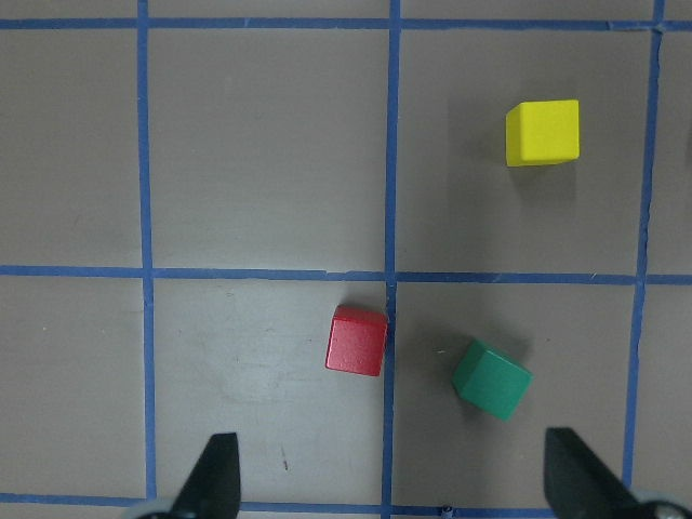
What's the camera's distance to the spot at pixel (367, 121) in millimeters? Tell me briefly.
It's roughly 477 millimetres from the lens.
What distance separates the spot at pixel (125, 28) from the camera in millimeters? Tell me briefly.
Approximately 474 millimetres.
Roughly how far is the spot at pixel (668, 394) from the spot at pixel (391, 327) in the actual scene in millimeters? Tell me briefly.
About 282 millimetres, straight-line.
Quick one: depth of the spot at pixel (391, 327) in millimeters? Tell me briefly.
About 494 millimetres from the camera.
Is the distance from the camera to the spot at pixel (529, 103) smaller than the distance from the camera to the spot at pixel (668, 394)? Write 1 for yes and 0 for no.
1
